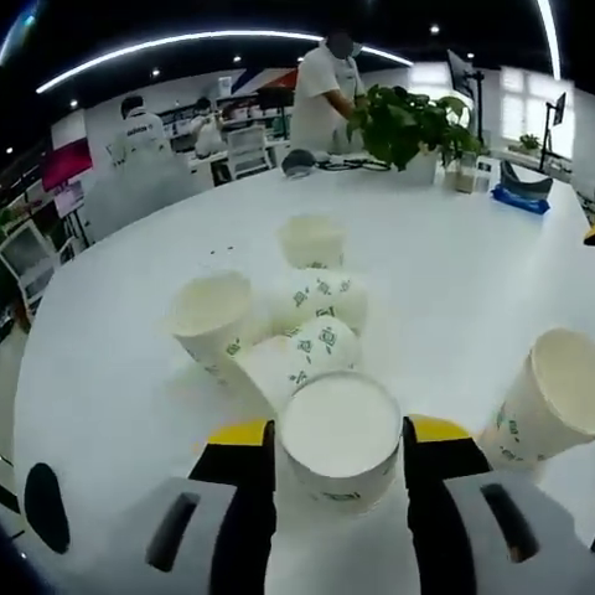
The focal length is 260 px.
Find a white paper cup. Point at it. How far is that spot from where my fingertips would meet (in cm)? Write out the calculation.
Where the fingertips would meet: at (330, 397), depth ≈ 12.4 cm
White paper cup: at (311, 238), depth ≈ 24.9 cm
Forward = object depth − fingertip depth = 24.9 − 12.4 = 12.5 cm
Right of the fingertips ≈ -2.1 cm
Down from the fingertips ≈ -10.6 cm
Total distance = √(forward² + right² + down²) = √(12.5² + (-2.1)² + (-10.6)²) = 16.5 cm
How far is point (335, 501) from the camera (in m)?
0.10
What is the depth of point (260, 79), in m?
4.16
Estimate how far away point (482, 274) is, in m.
0.33
